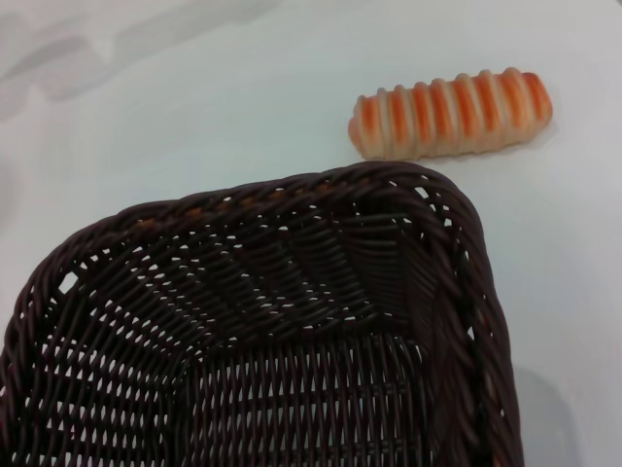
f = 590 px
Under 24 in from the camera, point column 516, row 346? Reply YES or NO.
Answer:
YES
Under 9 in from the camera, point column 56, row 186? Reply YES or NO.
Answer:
NO
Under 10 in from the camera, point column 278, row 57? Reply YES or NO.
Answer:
NO
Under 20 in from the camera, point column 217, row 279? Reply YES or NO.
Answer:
YES
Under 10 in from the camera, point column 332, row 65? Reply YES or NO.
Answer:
NO
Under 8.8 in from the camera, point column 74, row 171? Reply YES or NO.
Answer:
NO
